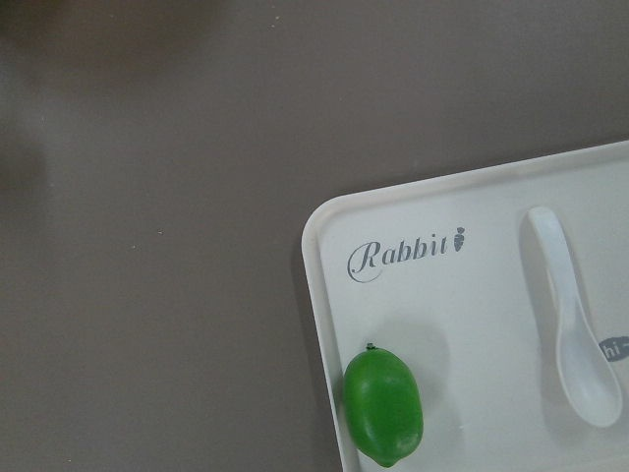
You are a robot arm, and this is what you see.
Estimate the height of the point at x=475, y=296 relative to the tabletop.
0.0 cm.
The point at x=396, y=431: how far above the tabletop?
4.3 cm.
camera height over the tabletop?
32.9 cm.
